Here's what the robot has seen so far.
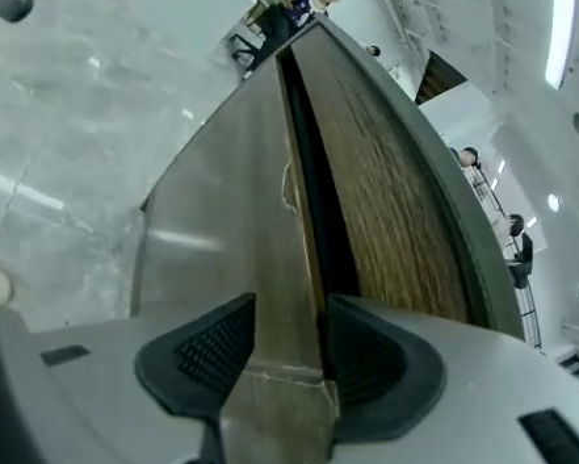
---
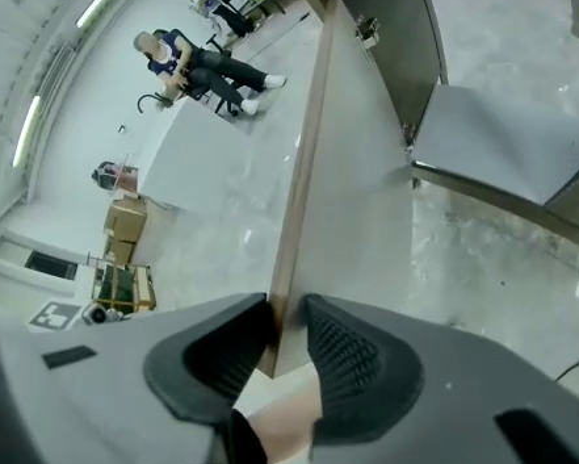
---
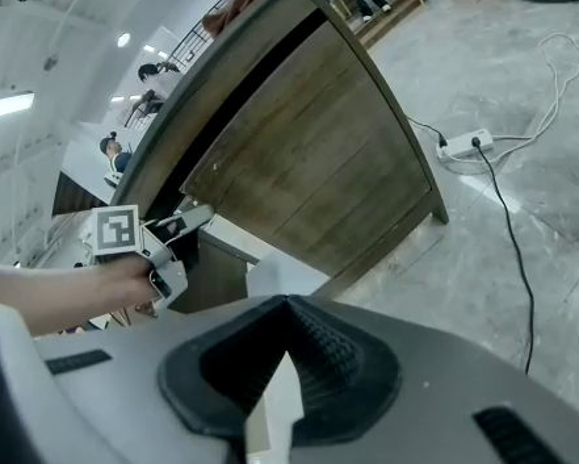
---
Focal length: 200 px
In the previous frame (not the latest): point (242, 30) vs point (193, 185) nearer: Point (193, 185).
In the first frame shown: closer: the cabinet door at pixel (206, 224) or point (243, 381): Point (243, 381).
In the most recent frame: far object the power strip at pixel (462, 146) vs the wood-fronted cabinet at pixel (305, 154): The power strip.
